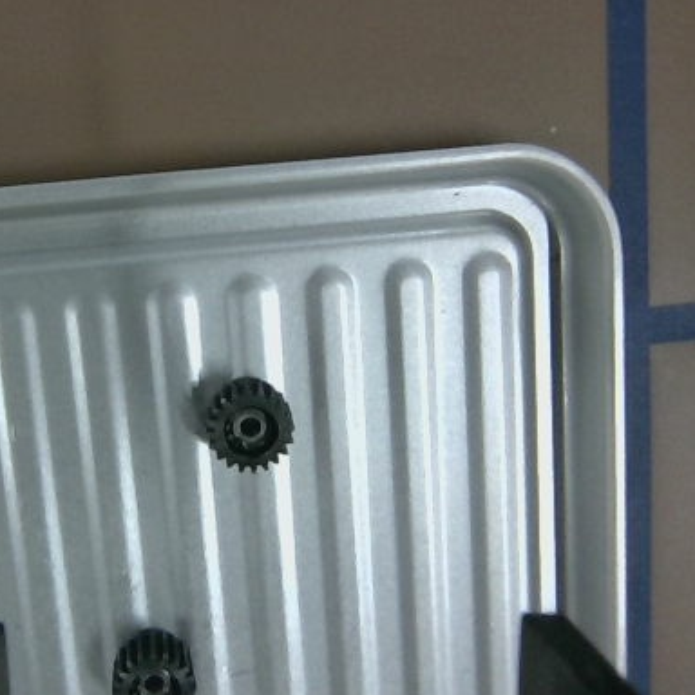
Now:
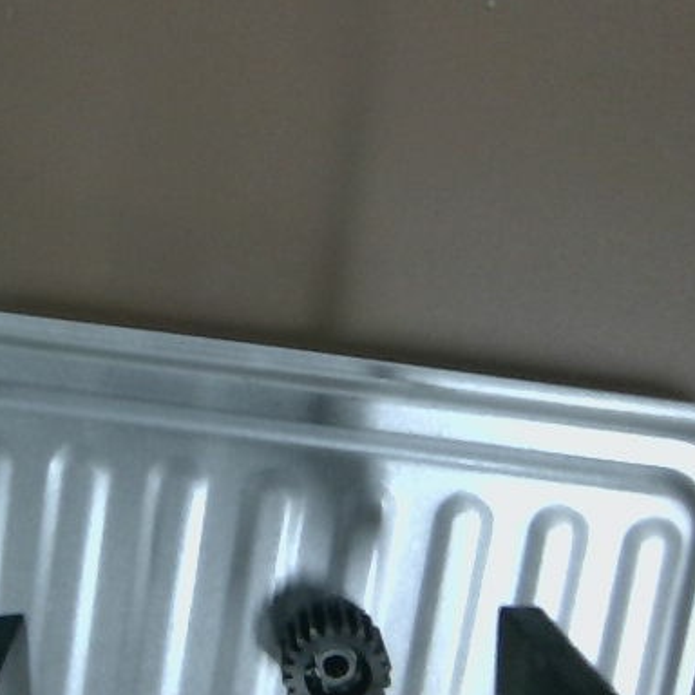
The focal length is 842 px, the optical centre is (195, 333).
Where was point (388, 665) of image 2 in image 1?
[289, 414]
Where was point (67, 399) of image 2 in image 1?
out of view
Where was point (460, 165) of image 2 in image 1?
out of view
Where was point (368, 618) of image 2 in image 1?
[270, 386]
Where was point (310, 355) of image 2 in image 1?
[166, 178]
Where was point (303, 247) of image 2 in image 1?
[144, 94]
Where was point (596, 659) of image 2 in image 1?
[465, 379]
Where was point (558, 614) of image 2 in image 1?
[425, 353]
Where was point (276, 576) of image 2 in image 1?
[188, 370]
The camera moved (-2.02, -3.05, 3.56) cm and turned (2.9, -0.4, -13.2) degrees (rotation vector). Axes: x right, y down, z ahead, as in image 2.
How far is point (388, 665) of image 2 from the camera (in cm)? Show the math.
Same point in image 1: (289, 414)
Lens distortion: small
With the camera's turn undone = (289, 414) rotated by (-2.9, 0.4, 13.2) degrees = (270, 477)
Parallax in y = 477 - 665 = -188 px
Pixels from centre = 477 - 333 = 144 px
Depth = (focal length × move down - pixels from centre × move ahead) / parallax = (842 × (-3.05) - 144 × 3.56) / (-188) = (-2568.1 - 512.64) / (-188) = -3080.74 / (-188) = 16.4 cm
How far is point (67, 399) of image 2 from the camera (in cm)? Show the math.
Same point in image 1: out of view, so can't triangulate
Estimated depth ≈ 16.8 cm
